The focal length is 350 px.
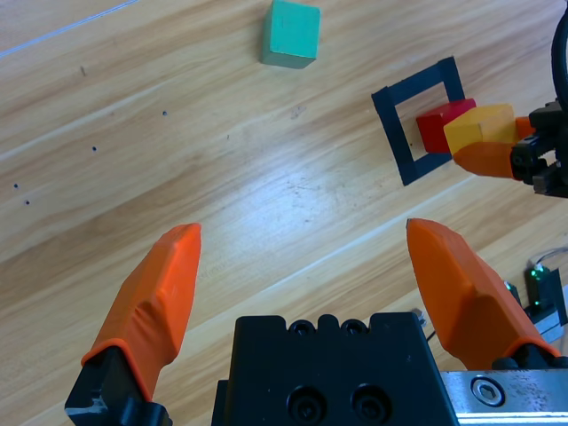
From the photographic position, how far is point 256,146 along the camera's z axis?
331 millimetres

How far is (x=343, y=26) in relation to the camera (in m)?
0.330

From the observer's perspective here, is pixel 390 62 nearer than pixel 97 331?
No

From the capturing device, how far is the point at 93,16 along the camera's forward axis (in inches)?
11.06

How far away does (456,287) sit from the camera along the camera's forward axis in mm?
98

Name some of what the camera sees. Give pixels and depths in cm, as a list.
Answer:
- yellow cube [479, 127]: 28.6 cm
- green cube [290, 33]: 28.1 cm
- red cube [441, 127]: 33.4 cm
- black tape square [395, 124]: 36.1 cm

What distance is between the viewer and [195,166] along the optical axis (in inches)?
12.64

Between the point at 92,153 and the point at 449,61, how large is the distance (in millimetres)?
361

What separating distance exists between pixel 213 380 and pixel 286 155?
243 mm

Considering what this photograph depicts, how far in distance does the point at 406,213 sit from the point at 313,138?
0.134 meters

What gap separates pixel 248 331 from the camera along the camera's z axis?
0.247 feet

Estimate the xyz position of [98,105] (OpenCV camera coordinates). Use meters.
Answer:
(-0.157, -0.094, 0.293)

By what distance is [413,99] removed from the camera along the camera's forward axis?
36.1 centimetres

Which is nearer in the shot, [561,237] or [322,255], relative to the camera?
[322,255]

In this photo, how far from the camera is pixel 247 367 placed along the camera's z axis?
0.221ft

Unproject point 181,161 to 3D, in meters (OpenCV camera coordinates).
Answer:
(-0.092, -0.050, 0.317)

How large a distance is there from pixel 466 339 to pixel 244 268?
268mm
